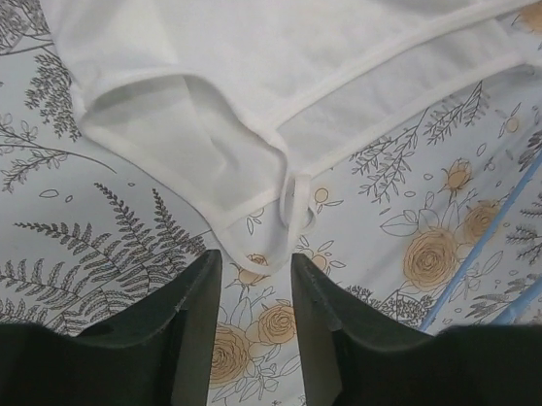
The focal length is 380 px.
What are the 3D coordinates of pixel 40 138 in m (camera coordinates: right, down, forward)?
(-0.111, -0.031, 0.179)

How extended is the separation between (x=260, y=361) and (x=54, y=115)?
0.18 metres

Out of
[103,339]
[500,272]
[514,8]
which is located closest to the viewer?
[103,339]

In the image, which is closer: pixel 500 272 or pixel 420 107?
pixel 420 107

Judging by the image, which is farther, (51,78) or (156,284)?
(156,284)

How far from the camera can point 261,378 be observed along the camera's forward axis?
0.23 m

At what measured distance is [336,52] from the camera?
0.21 metres

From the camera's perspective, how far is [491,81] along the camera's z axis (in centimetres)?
23.4

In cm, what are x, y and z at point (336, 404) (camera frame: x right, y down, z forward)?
(1.0, 3.2, 5.9)

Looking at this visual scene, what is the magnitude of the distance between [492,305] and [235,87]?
22.9 cm

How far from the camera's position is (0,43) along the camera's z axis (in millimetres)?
168

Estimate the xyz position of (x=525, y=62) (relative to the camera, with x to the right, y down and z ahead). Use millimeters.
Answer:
(151, -84, 232)

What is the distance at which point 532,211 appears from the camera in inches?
10.25

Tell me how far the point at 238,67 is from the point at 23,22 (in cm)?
9.9

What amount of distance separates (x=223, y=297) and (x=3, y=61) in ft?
0.52

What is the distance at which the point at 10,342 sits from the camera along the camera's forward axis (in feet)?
0.10

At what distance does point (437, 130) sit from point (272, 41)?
11.2 centimetres

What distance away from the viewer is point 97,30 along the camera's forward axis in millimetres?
176

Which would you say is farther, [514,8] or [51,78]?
[514,8]

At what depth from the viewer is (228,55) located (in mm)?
193

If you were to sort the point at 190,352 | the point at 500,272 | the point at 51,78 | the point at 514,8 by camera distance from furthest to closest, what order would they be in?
the point at 500,272
the point at 514,8
the point at 51,78
the point at 190,352

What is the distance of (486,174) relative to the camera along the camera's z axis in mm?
245

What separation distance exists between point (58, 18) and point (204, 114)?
78mm
